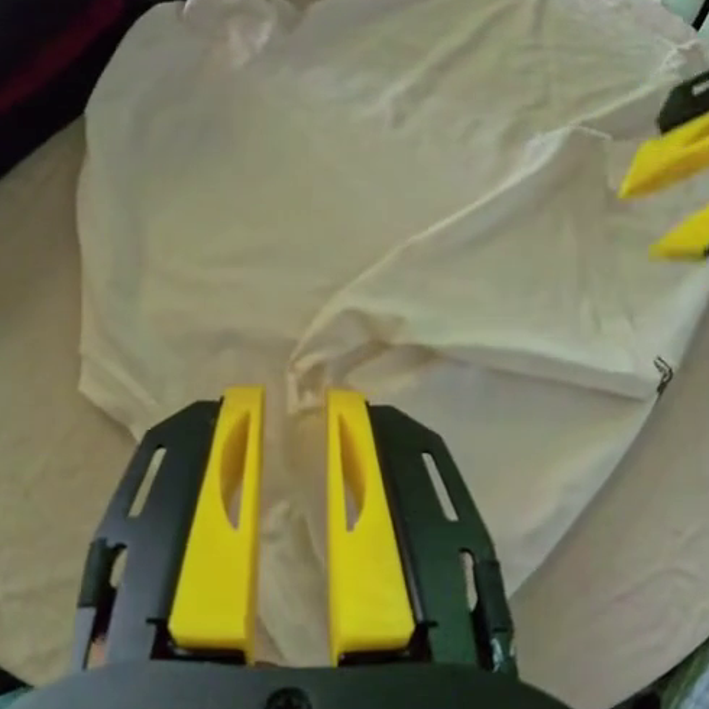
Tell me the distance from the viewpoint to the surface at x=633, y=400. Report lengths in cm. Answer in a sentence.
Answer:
The range from the camera to the surface at x=633, y=400 is 23.1 cm.
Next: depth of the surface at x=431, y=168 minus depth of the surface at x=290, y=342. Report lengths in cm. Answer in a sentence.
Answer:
Measured from the camera, the surface at x=431, y=168 sits behind the surface at x=290, y=342 by 5.1 cm.
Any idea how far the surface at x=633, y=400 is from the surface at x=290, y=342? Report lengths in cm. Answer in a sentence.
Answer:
From the surface at x=633, y=400 to the surface at x=290, y=342 it is 22.1 cm.
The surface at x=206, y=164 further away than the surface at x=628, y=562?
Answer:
Yep.
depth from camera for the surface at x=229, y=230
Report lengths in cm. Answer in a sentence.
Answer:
From the look of it, the surface at x=229, y=230 is 26.4 cm from the camera.
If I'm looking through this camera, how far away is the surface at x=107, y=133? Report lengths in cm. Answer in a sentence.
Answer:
The range from the camera to the surface at x=107, y=133 is 25.7 cm.
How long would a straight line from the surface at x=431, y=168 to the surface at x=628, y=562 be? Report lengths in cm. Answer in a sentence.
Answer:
The 3D distance between the surface at x=431, y=168 and the surface at x=628, y=562 comes to 30.3 cm.
